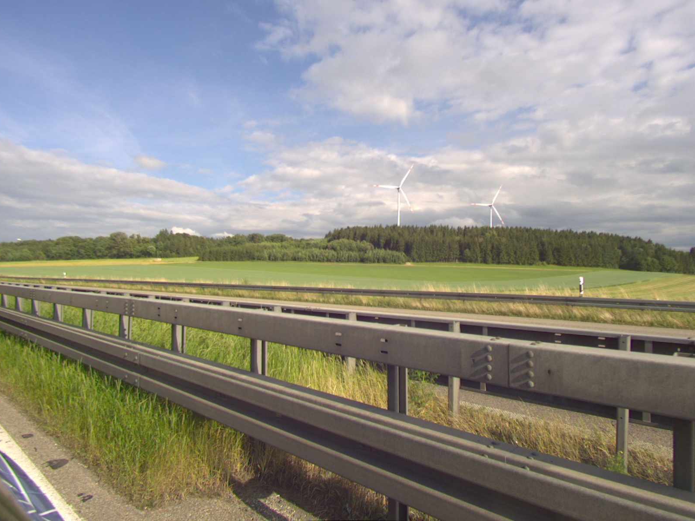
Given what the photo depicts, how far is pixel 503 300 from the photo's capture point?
52.1 ft

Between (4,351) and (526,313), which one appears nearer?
(4,351)

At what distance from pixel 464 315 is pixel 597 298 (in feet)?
14.1

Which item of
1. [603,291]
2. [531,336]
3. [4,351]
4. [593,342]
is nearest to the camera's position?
[4,351]

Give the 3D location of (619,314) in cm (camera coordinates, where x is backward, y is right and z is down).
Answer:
(-1346, 858, 164)

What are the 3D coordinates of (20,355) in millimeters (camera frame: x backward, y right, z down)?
(-6265, -4641, 1314)

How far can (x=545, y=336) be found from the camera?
34.0 feet

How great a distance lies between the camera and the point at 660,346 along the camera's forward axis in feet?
28.9

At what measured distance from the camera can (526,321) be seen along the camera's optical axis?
43.8ft

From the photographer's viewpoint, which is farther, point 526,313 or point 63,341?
point 526,313

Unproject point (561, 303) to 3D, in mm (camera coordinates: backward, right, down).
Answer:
(-14492, 7239, 1408)

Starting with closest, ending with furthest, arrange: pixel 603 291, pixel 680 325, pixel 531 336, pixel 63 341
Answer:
1. pixel 63 341
2. pixel 531 336
3. pixel 680 325
4. pixel 603 291

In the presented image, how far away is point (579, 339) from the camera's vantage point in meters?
9.66

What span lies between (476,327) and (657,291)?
6133mm

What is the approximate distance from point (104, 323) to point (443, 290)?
14.2 m

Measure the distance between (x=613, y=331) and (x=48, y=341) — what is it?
12.1 m

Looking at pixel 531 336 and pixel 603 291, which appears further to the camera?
pixel 603 291

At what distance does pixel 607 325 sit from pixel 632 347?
168 inches

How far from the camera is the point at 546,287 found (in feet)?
50.9

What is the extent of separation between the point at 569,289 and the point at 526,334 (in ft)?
21.1

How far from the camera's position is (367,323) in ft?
43.5

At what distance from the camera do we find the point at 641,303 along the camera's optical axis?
13.1m

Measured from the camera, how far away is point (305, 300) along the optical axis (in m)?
22.8
